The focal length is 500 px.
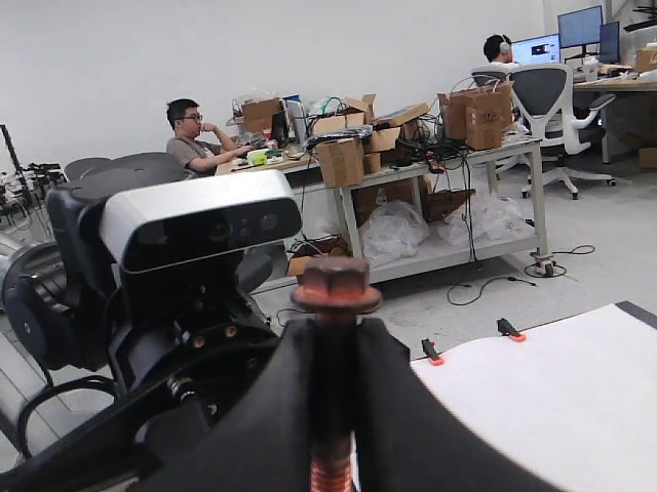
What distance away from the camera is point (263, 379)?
0.09 meters

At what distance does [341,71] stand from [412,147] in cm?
189.4

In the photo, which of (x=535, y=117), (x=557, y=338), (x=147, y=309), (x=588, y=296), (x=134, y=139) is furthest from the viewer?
(x=134, y=139)

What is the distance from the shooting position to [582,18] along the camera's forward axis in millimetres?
4298

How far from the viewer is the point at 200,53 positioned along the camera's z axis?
150.74 inches

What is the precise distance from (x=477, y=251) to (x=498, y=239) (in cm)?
14.0

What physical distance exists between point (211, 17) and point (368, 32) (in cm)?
122.5

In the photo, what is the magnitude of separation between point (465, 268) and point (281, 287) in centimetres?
104.1

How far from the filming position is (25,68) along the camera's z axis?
142.27 inches

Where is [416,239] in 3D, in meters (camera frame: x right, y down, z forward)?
(0.448, 0.087, 2.690)

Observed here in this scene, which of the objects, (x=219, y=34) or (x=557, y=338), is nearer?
(x=557, y=338)

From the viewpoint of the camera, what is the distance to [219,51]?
385.3 cm

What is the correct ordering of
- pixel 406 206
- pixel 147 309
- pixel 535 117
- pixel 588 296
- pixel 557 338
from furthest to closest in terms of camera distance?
pixel 535 117, pixel 406 206, pixel 588 296, pixel 557 338, pixel 147 309

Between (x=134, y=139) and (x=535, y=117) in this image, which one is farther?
(x=134, y=139)

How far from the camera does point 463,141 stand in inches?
98.30

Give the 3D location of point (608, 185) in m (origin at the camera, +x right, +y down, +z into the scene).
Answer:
(1.999, -0.278, 3.659)

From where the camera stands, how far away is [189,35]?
3785 mm

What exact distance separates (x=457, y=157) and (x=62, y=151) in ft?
9.82

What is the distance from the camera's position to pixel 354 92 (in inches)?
162.37

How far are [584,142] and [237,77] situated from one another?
262.4cm

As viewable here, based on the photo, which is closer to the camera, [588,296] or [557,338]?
[557,338]

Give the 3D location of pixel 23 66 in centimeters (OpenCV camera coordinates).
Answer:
(-222.4, -112.8, 360.7)

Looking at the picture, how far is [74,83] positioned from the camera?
145.60 inches
